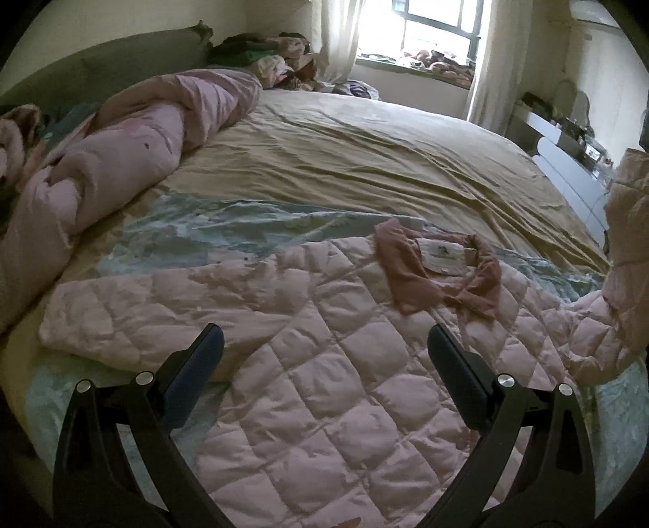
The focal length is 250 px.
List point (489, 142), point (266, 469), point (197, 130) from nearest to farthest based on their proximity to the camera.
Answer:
point (266, 469)
point (197, 130)
point (489, 142)

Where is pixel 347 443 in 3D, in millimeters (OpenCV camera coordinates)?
(23, 182, 198)

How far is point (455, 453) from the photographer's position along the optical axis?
181 millimetres

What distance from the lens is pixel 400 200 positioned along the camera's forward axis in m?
0.525

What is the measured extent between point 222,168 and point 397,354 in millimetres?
599

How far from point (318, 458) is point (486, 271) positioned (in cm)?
36.1

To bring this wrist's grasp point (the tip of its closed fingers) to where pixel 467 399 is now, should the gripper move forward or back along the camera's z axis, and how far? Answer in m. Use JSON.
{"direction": "back", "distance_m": 0.064}

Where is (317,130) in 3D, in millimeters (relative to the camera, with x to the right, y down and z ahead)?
(-23, -456, 804)

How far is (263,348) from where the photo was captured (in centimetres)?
26.3

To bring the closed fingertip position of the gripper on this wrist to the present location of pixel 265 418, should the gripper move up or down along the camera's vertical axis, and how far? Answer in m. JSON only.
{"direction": "down", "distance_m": 0.124}

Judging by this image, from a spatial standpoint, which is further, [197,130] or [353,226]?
[197,130]

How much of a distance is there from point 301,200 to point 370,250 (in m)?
0.203

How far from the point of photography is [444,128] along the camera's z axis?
0.988 meters

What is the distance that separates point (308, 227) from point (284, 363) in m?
0.250

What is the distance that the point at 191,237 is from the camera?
420mm

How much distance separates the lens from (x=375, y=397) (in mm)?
238

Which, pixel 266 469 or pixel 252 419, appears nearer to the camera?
pixel 266 469

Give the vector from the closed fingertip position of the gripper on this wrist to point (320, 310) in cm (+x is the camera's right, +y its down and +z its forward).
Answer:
(-0.5, 2.9, 17.7)

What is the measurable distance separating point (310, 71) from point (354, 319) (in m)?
2.168

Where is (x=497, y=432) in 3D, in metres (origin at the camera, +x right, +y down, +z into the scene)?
(0.046, 0.046, 0.042)

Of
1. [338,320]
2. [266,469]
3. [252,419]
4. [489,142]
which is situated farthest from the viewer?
[489,142]

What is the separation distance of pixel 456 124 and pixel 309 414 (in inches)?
58.20

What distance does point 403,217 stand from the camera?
1.525ft

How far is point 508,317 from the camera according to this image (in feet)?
1.009

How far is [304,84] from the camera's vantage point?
5.304 feet

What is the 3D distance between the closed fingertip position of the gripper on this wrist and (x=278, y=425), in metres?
0.156

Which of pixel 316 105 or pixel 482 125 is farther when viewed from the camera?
pixel 482 125
